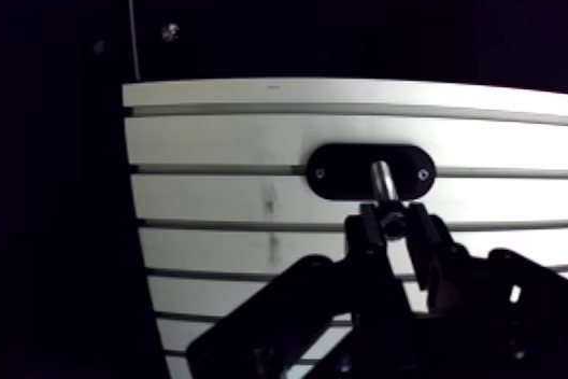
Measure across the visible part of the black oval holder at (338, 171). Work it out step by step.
Real span ≈ 10.4 cm
Edges: (306, 172), (436, 172)
Span in the image = 436 - 306 = 130 px
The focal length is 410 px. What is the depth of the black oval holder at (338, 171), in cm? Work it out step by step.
Depth = focal length × real span / span in the image = 410 × 10.4 / 130 = 32.8 cm
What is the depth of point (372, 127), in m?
0.324
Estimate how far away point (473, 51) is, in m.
0.309
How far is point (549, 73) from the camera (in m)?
0.312
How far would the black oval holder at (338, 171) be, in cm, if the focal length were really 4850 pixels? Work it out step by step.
Depth = focal length × real span / span in the image = 4850 × 10.4 / 130 = 388.0 cm
